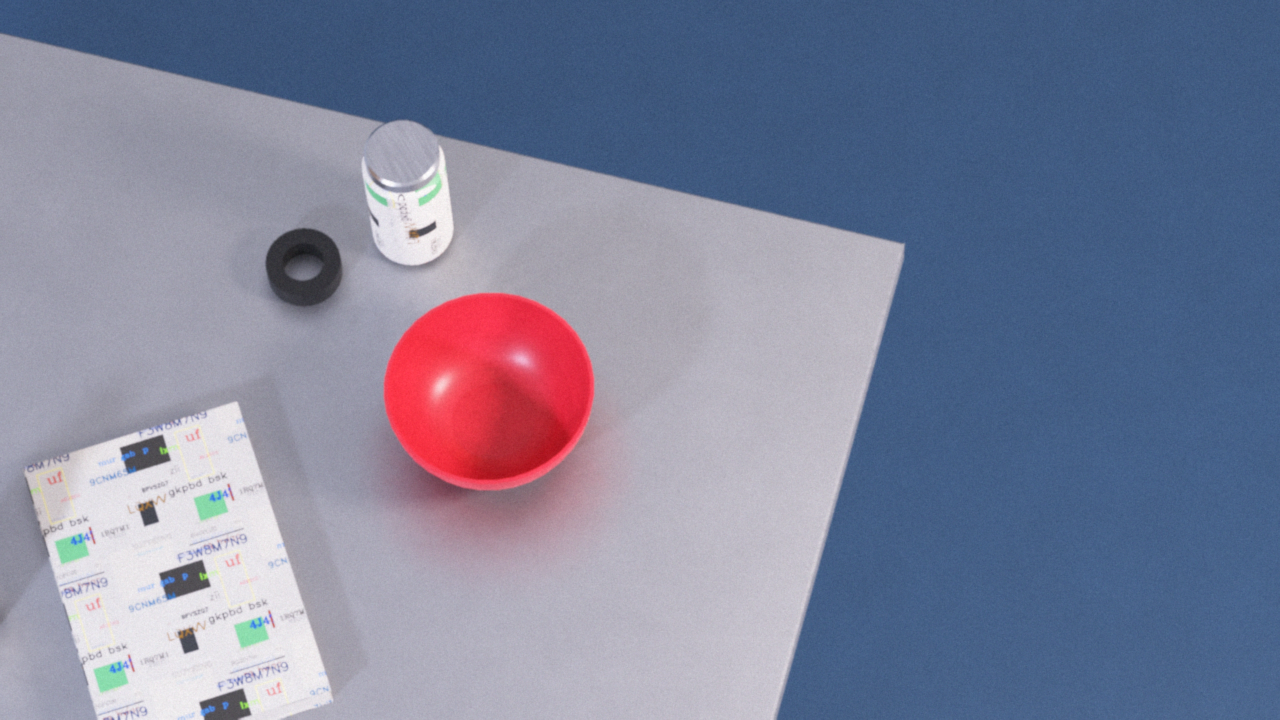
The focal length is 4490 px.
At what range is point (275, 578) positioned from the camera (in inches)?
130.95

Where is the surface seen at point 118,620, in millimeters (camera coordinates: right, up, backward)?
(-385, -192, -3314)

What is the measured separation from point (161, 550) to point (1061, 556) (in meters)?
1.230

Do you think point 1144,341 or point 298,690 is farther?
point 1144,341

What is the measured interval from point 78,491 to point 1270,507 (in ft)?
4.619

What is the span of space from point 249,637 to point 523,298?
32.8 centimetres

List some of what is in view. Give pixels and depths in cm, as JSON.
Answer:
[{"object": "jar", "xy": [407, 192], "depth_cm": 335.0}, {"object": "bowl", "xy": [489, 390], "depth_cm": 341.0}]

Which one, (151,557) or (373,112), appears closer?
(151,557)

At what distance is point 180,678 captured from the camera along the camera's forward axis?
329.4 cm

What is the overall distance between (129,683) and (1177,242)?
59.32 inches

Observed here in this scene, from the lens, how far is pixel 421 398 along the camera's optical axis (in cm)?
339.3

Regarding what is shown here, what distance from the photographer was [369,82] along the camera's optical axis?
4.538 metres

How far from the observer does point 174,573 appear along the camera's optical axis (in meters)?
3.329

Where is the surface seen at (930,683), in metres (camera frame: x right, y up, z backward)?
(0.275, -0.307, -4.251)

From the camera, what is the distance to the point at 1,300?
3.455 m

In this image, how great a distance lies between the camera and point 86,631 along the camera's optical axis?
10.864ft

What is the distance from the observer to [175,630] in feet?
10.860

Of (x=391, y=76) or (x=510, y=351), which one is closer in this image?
(x=510, y=351)
